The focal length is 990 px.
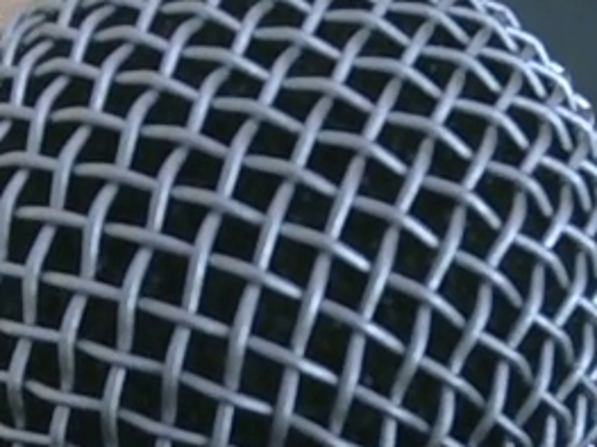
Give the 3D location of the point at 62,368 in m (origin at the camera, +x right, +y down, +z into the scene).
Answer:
(-0.017, 0.011, 0.071)

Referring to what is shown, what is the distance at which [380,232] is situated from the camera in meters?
0.072

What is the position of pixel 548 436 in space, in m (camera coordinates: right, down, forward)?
(0.020, 0.017, 0.077)

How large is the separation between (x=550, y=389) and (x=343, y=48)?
0.031 metres

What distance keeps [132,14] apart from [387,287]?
3.0 centimetres

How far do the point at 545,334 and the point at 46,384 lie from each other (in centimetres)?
3.8

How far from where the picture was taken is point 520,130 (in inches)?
3.11

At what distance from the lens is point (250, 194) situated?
0.072m

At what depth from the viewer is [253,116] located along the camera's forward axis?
7.4 centimetres

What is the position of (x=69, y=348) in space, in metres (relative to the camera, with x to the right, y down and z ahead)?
(-0.017, 0.009, 0.070)

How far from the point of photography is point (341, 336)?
0.230 feet

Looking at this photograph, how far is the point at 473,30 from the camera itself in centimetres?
8.2

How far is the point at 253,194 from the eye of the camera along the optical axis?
0.235ft

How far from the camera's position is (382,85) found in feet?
0.251

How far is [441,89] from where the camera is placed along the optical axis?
3.05 inches
